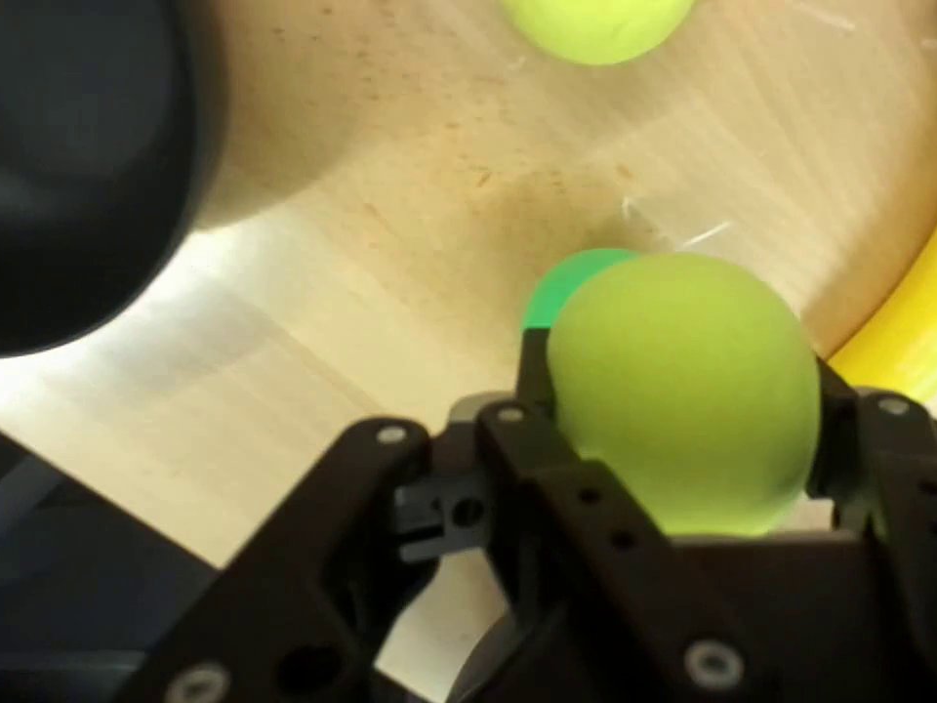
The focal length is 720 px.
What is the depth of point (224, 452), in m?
0.312
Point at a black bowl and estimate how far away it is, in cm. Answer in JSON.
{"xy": [44, 277], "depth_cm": 26.1}
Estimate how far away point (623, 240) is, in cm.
26.6
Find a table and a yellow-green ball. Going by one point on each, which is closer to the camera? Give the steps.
Table: at (415, 177), depth ≈ 26.3 cm
Yellow-green ball: at (682, 439), depth ≈ 13.5 cm
Compare the depths: 13.5 < 26.3
Closer: yellow-green ball
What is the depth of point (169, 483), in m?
0.320
